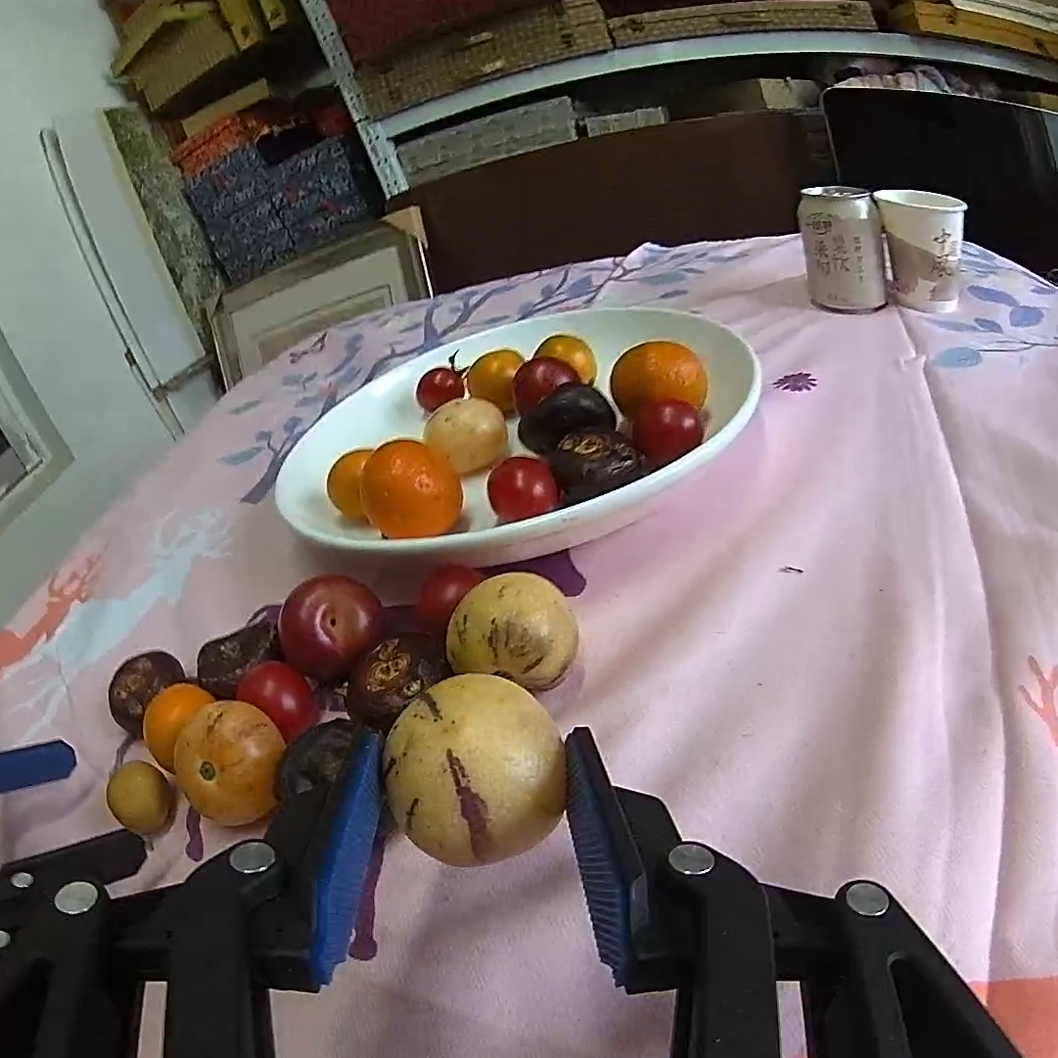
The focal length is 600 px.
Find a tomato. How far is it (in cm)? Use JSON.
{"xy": [522, 488], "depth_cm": 23.4}
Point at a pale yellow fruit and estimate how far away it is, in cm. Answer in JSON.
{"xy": [473, 758], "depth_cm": 11.1}
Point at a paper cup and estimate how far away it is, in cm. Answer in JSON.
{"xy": [924, 228], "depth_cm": 26.4}
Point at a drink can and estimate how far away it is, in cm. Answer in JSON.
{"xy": [838, 219], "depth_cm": 29.9}
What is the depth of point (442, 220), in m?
1.108
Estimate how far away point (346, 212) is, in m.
1.232
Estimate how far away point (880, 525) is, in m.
0.193
